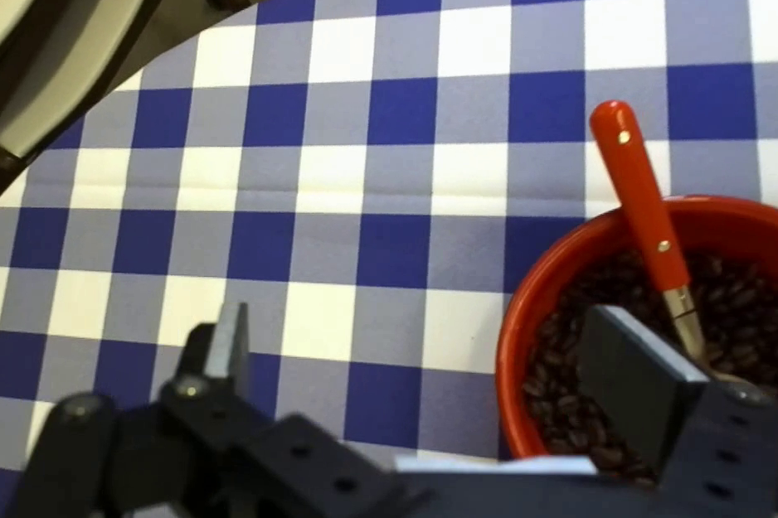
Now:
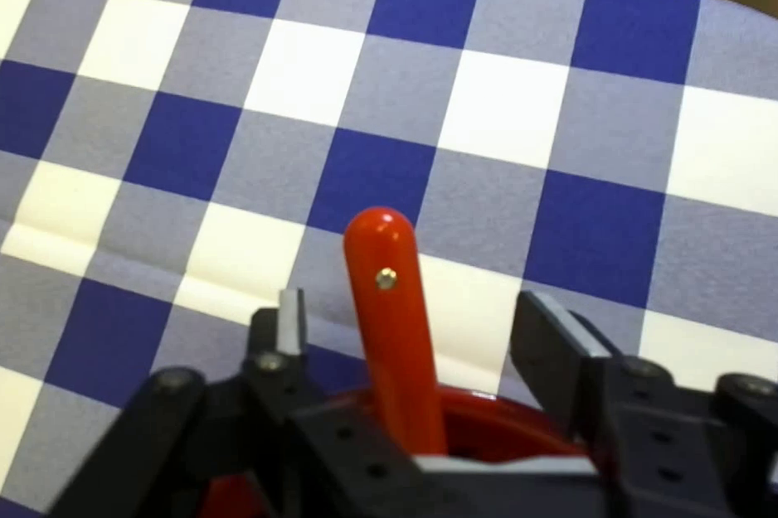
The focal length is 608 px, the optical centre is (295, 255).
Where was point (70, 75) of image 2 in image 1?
[303, 85]
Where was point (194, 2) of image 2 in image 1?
[378, 13]
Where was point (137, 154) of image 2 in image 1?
[371, 125]
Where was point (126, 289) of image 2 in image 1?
[394, 214]
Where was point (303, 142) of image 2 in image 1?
[489, 89]
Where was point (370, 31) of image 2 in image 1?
[514, 2]
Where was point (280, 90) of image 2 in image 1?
[461, 58]
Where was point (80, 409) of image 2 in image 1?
[388, 296]
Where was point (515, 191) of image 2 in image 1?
[649, 85]
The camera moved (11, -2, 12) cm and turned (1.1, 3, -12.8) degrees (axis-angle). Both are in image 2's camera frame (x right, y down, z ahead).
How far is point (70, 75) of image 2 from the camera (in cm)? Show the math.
Same point in image 1: (303, 85)
Lens distortion: small
Corrected for the turn = (303, 85) rotated by (-1.1, -3, 12.8) degrees = (307, 100)
Disparity in x = 307 - 70 = 237 px
Pixels from centre = 307 - 295 = 12 px
Depth = (focal length * move right - pixels from centre * move ahead) / disparity = (608 * 11 - 12 * 12) / 237 = (6688 - 144) / 237 = 6544 / 237 = 27.6 cm
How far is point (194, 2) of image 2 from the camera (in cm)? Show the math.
Same point in image 1: (378, 13)
Lens distortion: small
Corrected for the turn = (378, 13) rotated by (-1.1, -3, 12.8) degrees = (395, 49)
Disparity in x = 395 - 194 = 201 px
Pixels from centre = 395 - 295 = 100 px
Depth = (focal length * move right - pixels from centre * move ahead) / disparity = (608 * 11 - 100 * 12) / 201 = (6688 - 1200) / 201 = 5488 / 201 = 27.3 cm
